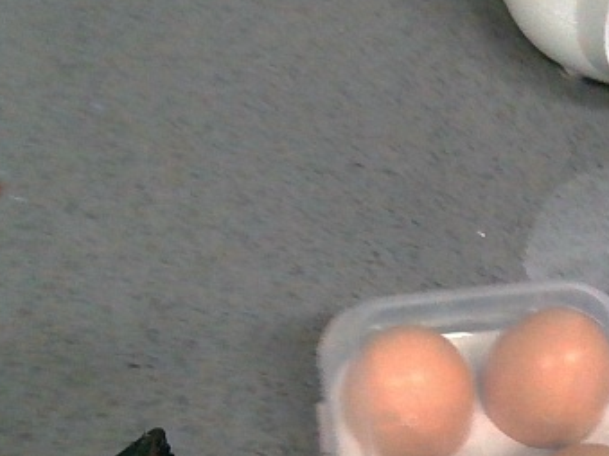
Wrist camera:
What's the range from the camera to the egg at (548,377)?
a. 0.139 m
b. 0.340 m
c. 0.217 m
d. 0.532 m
c
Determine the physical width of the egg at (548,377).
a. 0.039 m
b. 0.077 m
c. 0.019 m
a
